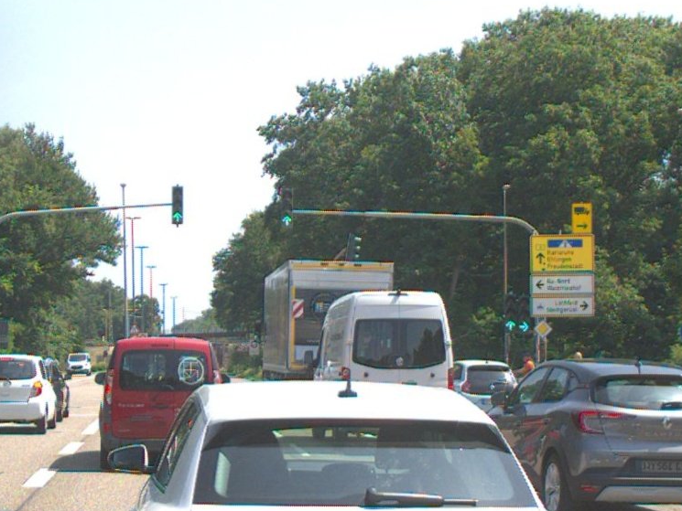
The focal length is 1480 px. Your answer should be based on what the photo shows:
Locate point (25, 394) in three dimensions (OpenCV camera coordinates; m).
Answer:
(-6.26, 2.62, 28.79)

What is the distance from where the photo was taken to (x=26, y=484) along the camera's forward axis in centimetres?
1752

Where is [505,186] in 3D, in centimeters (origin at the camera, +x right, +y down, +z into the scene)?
(840, -333, 7761)

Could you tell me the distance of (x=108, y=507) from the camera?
15.0 meters

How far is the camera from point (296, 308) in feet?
119

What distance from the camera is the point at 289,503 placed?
4.92 metres

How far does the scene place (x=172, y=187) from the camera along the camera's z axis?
4638 cm

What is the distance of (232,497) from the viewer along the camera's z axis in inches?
194

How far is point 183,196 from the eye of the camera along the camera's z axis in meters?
46.5

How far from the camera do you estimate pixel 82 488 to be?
672 inches

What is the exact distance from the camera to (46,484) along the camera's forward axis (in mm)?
17676
